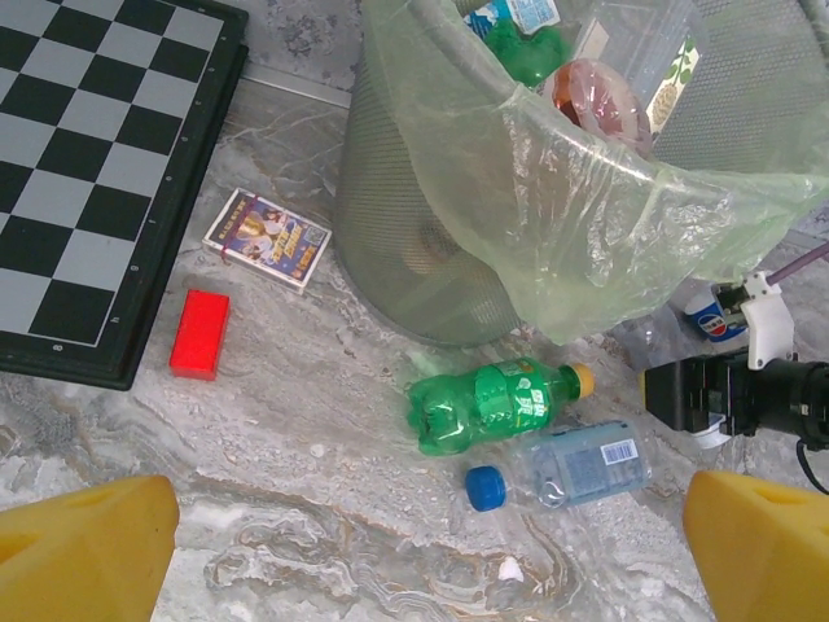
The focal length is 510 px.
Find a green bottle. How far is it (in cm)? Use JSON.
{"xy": [501, 401], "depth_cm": 38.6}
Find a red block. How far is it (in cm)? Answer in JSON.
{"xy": [194, 359], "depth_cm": 35.7}
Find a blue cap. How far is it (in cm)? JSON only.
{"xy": [485, 480], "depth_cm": 37.8}
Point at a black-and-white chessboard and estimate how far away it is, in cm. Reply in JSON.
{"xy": [117, 87], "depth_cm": 40.4}
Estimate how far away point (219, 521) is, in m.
0.35
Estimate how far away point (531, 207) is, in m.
0.19
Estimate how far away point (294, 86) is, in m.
0.51
